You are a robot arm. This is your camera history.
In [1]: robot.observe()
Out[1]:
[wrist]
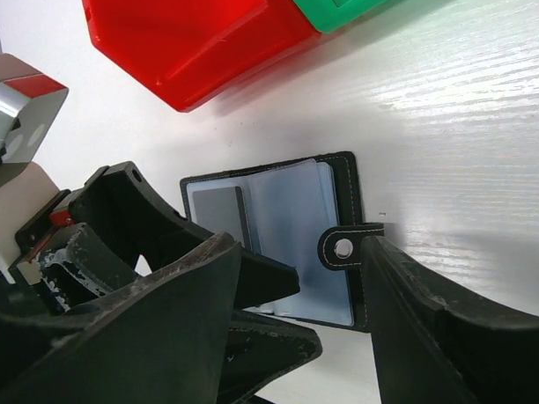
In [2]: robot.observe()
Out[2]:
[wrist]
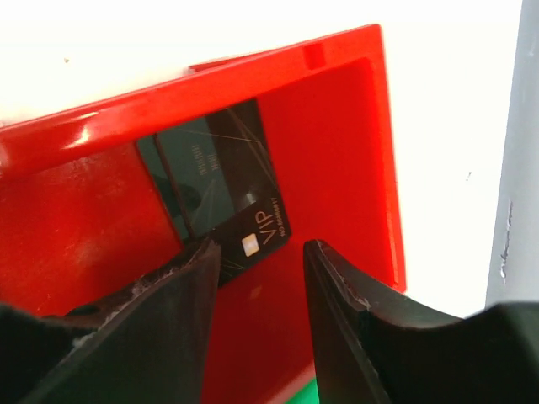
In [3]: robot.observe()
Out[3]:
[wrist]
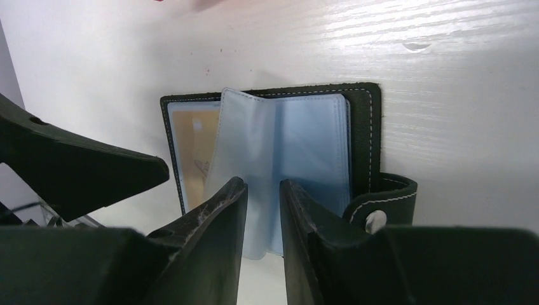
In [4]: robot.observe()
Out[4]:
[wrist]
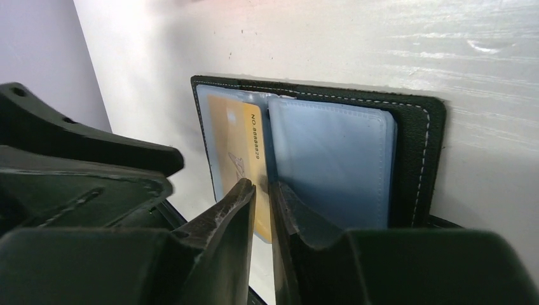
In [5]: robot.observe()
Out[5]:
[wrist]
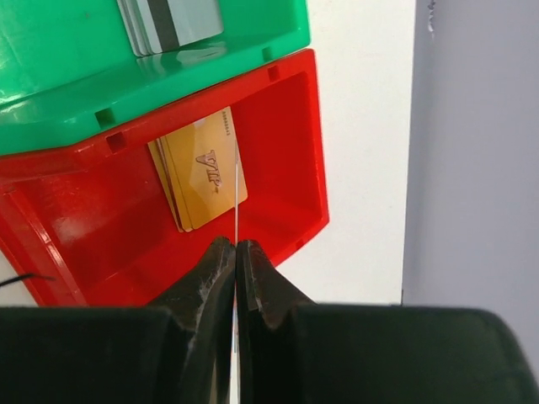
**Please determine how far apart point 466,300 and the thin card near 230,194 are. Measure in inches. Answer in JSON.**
{"value_in": 17.9}

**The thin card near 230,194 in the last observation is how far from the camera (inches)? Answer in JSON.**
{"value_in": 10.7}

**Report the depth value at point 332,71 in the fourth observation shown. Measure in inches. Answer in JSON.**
{"value_in": 4.3}

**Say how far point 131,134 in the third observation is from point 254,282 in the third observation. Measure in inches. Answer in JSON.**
{"value_in": 6.9}

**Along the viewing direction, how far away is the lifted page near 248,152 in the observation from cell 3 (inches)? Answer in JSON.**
{"value_in": 6.0}

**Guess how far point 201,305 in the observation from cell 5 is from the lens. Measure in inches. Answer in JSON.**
{"value_in": 3.1}

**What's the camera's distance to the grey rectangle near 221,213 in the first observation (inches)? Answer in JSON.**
{"value_in": 11.0}

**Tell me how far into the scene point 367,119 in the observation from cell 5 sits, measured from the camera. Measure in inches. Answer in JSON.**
{"value_in": 16.0}

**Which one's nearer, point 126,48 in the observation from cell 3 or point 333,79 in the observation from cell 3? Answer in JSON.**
{"value": "point 333,79 in the observation from cell 3"}

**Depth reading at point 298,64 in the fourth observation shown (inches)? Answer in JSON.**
{"value_in": 4.8}

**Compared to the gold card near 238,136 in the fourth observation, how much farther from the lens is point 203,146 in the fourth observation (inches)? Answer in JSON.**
{"value_in": 2.5}

